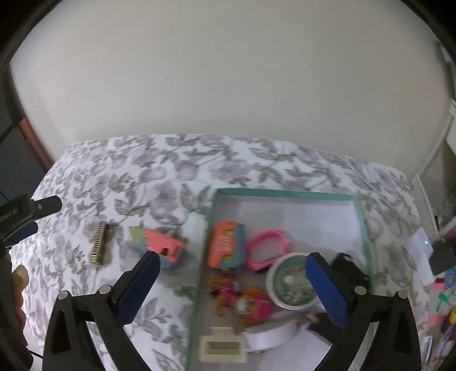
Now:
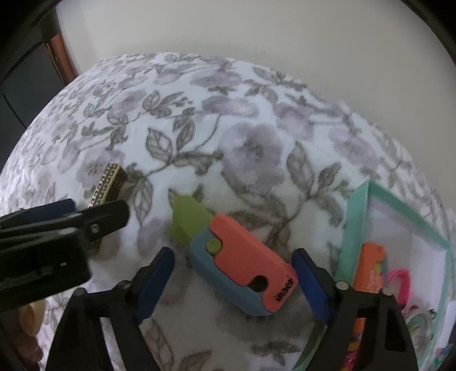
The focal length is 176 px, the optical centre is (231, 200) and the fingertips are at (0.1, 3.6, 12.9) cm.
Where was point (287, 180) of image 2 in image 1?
[179, 206]
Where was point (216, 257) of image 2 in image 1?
[147, 246]
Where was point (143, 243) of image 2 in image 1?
[122, 253]
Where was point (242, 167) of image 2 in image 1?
[158, 207]
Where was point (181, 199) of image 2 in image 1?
[133, 228]
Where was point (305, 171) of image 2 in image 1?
[189, 197]
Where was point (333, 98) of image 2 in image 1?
[219, 137]
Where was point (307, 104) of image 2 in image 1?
[197, 153]
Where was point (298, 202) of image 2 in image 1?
[185, 215]
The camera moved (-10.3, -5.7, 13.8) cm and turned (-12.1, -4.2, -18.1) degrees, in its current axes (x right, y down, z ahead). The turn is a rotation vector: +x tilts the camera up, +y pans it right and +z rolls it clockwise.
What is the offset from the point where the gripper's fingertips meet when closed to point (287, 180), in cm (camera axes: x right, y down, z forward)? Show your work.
Match in image 1: (179, 206)
Lens distortion: small
With the camera's turn undone = (179, 206) rotated by (12.1, 4.2, 18.1) degrees = (198, 155)
Disparity in x = 198 - 287 = -89 px
Pixels from centre = 198 - 231 = -33 px
Depth = (focal length × move right - pixels from centre × move ahead) / disparity = (176 × (-10.3) - (-33) × 13.8) / (-89) = (-1812.8 - (-455.4)) / (-89) = -1357.4 / (-89) = 15.3 cm
Right of the camera ≈ 5.1 cm
Down from the camera ≈ -1.9 cm
Offset = (right, down, depth) - fingertips = (5.1, -1.9, 15.3) - (0.1, 3.6, 12.9) = (5.0, -5.5, 2.4) cm
Between the fingers? no
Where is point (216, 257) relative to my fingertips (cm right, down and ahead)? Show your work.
Match in image 1: (147, 246)
Lens distortion: large, but it has little effect on this depth
With the camera's turn undone = (147, 246) rotated by (12.1, 4.2, 18.1) degrees = (160, 183)
Disparity in y = 183 - 257 = -74 px
Pixels from centre = 183 - 200 = -17 px
Depth = (focal length × move down - pixels from centre × move ahead) / disparity = (176 × (-5.7) - (-17) × 13.8) / (-74) = (-1003.2 - (-234.6)) / (-74) = -768.6 / (-74) = 10.4 cm
Right of the camera = (x - centre x) × depth / focal length = (216 - 231) × 10.4 / 176 = -0.9 cm
Down from the camera = (y - centre y) × depth / focal length = (257 - 200) × 10.4 / 176 = 3.4 cm
Offset = (right, down, depth) - fingertips = (-0.9, 3.4, 10.4) - (0.1, 3.6, 12.9) = (-1.0, -0.2, -2.5) cm
Between the fingers? yes
